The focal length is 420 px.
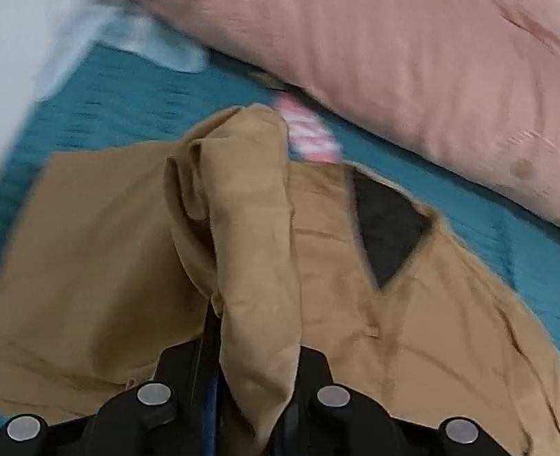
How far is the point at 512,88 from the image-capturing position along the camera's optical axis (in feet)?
1.442

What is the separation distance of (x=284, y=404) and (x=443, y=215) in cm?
46.7

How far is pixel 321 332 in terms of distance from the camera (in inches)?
14.65

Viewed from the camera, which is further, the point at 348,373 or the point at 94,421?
the point at 348,373

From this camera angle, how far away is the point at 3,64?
0.295 m

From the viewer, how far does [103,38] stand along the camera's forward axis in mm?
410

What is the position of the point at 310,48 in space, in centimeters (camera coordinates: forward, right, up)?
(39.9, 3.3, 18.1)

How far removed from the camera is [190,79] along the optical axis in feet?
1.450

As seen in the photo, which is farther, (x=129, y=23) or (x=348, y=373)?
(x=129, y=23)

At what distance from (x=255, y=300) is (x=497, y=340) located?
0.488 meters

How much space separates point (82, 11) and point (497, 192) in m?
0.583

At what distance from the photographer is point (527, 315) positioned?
0.486 metres

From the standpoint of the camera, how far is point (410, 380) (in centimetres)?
38.7

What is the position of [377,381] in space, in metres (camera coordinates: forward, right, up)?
(0.371, 0.093, -0.144)

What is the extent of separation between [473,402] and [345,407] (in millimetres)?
416

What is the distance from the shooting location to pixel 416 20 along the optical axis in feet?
1.272

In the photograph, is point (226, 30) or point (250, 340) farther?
point (226, 30)
